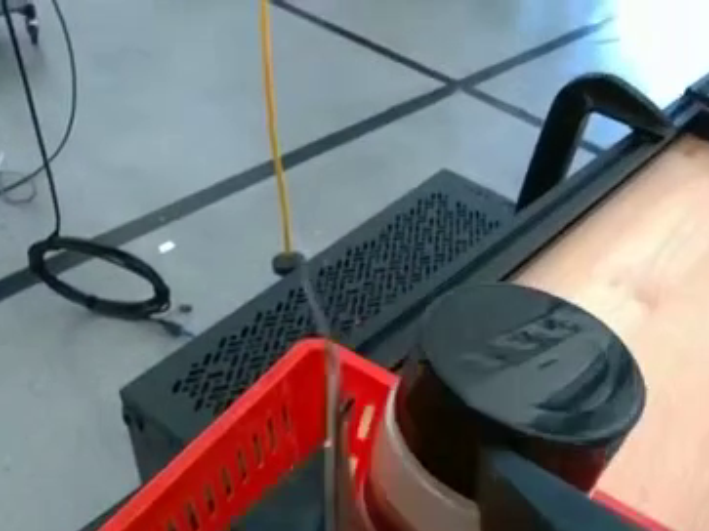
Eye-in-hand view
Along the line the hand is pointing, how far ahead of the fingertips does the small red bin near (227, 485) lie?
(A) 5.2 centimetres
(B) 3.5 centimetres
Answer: A
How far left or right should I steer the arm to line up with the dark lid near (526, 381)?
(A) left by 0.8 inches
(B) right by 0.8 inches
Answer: B
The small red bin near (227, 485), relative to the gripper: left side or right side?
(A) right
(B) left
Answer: B
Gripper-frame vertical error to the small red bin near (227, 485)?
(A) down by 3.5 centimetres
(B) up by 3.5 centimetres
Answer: A
